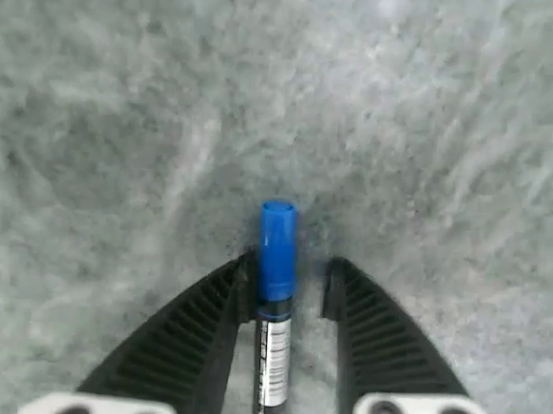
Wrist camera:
<question>How distant is the blue-capped pen at [276, 243] from the grey carpet at [456, 114]?
a: 39.1 cm b: 20.4 cm c: 5.6 cm d: 10.7 cm</question>
<answer>c</answer>
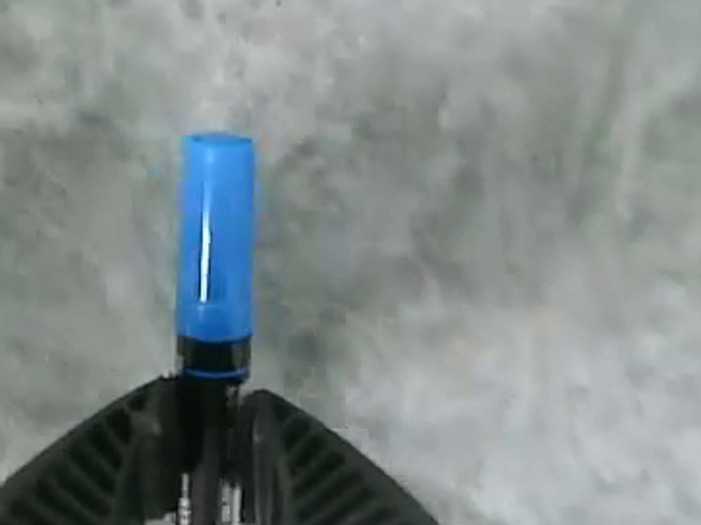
<question>How distant is the blue-capped pen at [213, 246] from the spot at pixel [508, 85]?
a: 2.1 cm b: 3.8 cm c: 6.9 cm</question>
<answer>c</answer>
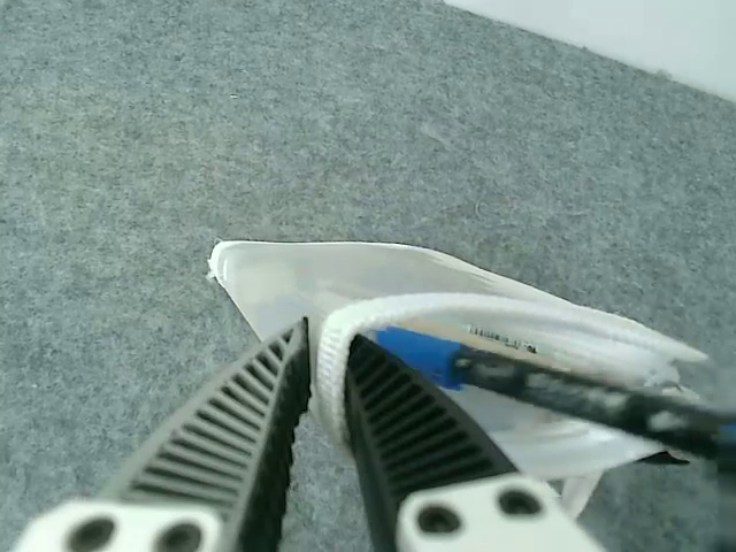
<question>How distant is the spot at pixel [113, 239] from the spot at pixel [91, 70]?
a: 12.1 cm b: 5.0 cm c: 3.3 cm d: 7.8 cm</question>
<answer>a</answer>
